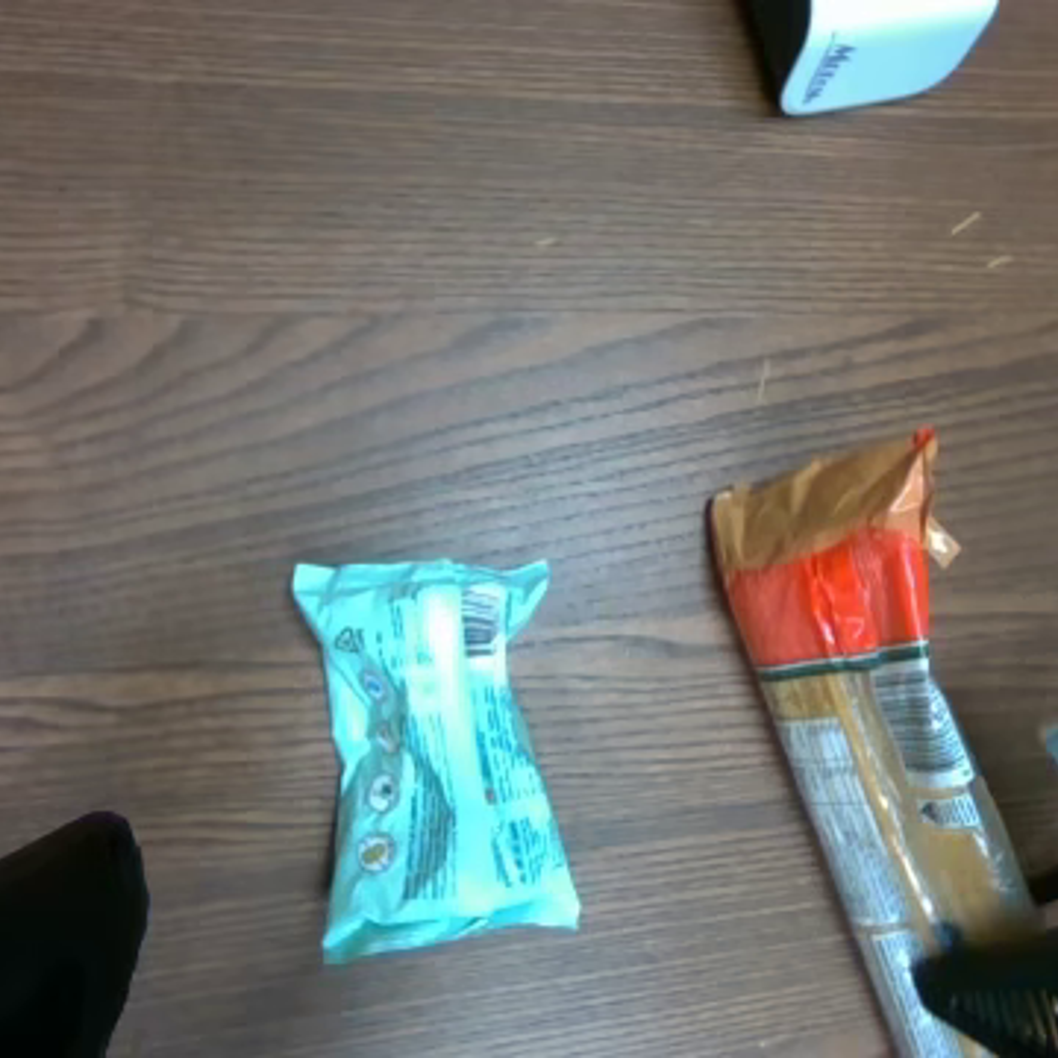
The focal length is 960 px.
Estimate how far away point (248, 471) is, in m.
0.335
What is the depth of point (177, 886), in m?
0.312
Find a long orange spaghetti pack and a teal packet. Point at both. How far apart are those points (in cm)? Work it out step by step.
Long orange spaghetti pack: at (830, 533), depth ≈ 32.5 cm
Teal packet: at (451, 847), depth ≈ 30.5 cm
Difference across the image ≈ 16.1 cm
Depth difference = 32.5 - 30.5 = 2.0 cm
Distance = sqrt(difference across the image^2 + depth difference^2) = sqrt(16.1^2 + 2.0^2) = 16.2 cm
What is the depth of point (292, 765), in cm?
32.6
